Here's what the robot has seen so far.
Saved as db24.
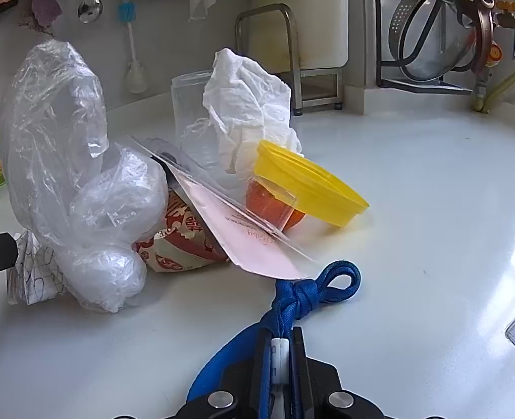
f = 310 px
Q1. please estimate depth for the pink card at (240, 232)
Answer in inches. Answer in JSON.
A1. {"answer_in": 6.3}

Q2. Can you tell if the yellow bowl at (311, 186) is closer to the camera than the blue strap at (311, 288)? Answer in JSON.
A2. {"answer": false}

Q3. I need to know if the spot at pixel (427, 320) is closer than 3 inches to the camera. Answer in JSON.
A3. {"answer": false}

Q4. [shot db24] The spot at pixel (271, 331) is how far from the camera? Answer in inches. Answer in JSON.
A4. {"answer_in": 4.3}

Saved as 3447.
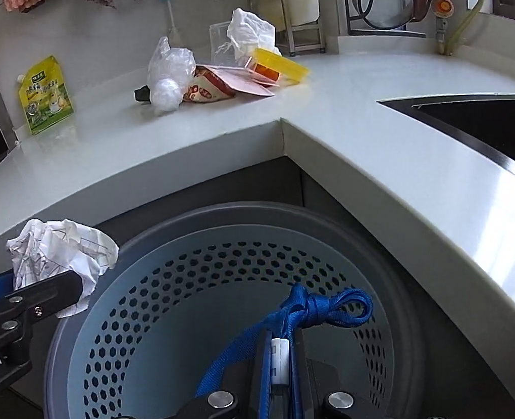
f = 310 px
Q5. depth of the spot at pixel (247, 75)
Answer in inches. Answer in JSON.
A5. {"answer_in": 13.6}

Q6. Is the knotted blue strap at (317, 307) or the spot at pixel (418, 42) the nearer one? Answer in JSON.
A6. {"answer": "knotted blue strap at (317, 307)"}

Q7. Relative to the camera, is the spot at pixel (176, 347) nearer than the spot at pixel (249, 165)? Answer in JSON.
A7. {"answer": false}

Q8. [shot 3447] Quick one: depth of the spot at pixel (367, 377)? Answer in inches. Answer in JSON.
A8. {"answer_in": 8.5}

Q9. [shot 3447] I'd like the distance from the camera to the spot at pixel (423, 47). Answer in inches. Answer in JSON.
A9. {"answer_in": 23.4}

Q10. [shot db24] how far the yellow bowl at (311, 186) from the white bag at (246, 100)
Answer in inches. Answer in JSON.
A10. {"answer_in": 3.4}

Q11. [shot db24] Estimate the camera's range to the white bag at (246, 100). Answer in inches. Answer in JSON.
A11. {"answer_in": 8.3}

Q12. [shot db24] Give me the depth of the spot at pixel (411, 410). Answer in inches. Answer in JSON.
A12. {"answer_in": 3.5}

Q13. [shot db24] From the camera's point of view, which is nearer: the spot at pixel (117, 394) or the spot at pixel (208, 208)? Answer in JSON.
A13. {"answer": "spot at pixel (117, 394)"}

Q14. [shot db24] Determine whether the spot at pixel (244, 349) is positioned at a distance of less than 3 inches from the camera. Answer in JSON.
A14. {"answer": false}

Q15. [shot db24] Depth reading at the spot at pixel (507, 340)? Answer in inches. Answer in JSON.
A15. {"answer_in": 4.1}

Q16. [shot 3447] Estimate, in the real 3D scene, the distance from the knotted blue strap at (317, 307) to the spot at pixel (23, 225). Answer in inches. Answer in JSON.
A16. {"answer_in": 9.9}

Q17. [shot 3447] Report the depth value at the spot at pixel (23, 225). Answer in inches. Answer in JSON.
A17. {"answer_in": 8.5}

